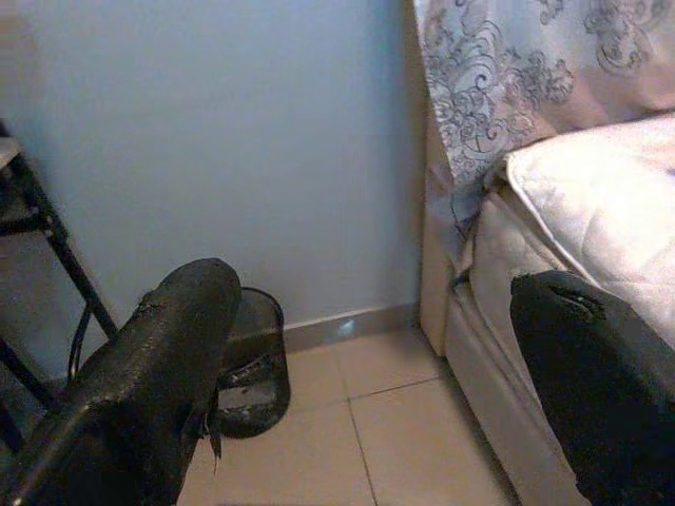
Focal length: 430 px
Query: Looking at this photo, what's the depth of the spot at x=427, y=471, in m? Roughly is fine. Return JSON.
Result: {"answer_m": 0.83}
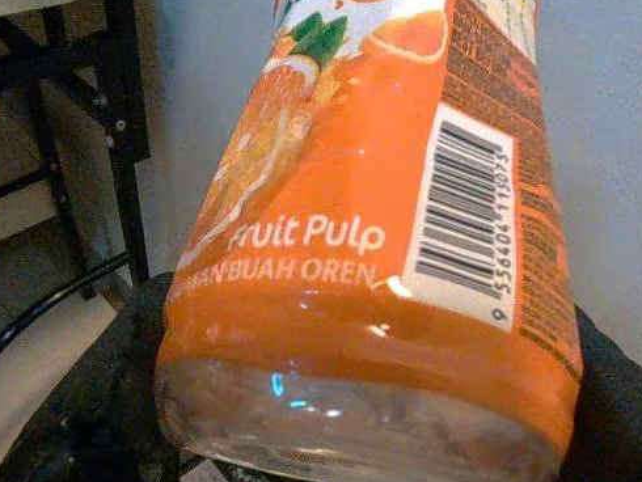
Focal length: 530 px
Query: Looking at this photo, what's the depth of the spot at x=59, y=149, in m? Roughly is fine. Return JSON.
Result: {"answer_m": 0.82}
